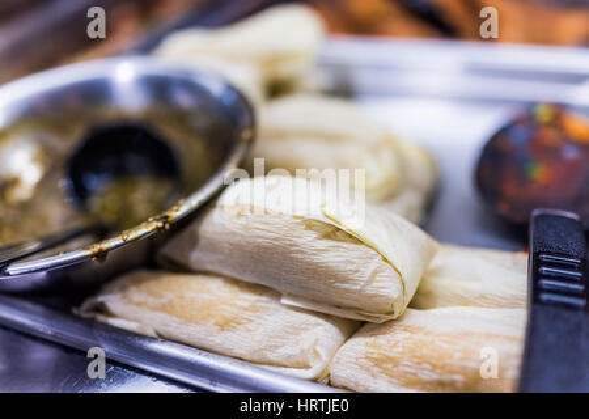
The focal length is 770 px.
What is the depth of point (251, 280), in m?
0.399
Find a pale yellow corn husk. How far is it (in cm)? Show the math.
Location: (309, 248)
Endpoints: (191, 224), (422, 271)
Size in the image = sqrt((422 - 191)^2 + (271 - 224)^2) = 236 px
Actual size ≈ 11.5 cm
Distance from the camera = focal length * actual size / size in the image = 770 * 11.5 / 236 = 37.5 cm
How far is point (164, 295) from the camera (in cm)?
40.9
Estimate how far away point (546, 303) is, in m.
0.328
